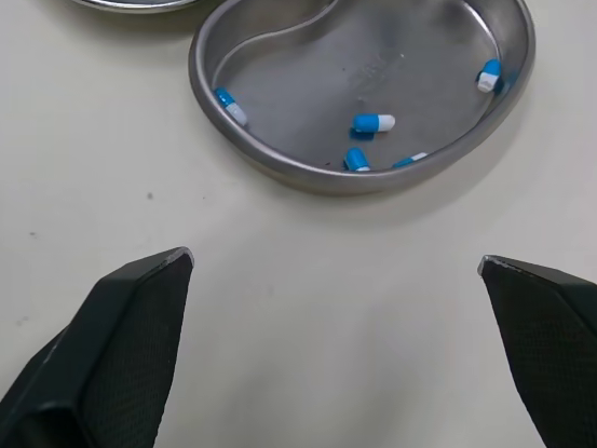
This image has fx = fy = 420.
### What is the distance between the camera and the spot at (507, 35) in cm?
22.0

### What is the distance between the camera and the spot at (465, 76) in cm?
21.9

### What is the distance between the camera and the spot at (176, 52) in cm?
19.1

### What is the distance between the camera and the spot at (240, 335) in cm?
14.1

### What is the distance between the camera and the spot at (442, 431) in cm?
12.7

